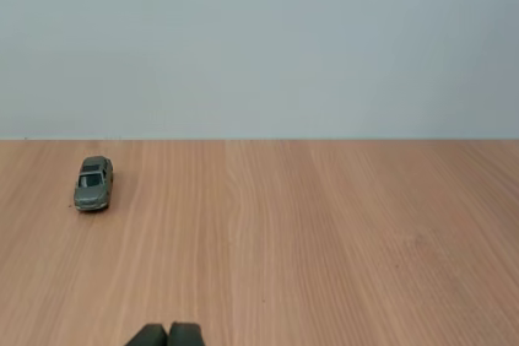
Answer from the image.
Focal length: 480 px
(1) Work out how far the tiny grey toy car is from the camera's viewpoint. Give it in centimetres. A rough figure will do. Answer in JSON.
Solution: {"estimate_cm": 38}
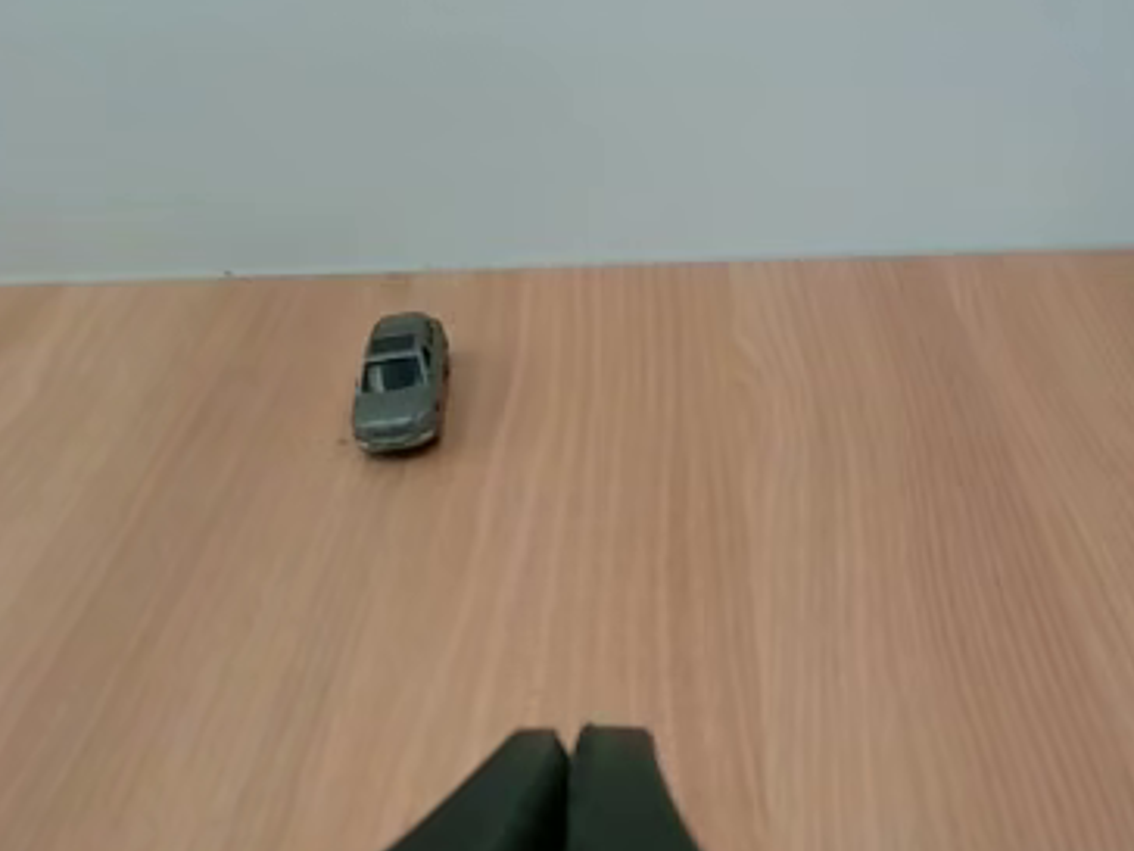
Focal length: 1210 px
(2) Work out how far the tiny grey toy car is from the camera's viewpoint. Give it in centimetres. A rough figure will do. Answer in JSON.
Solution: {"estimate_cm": 38}
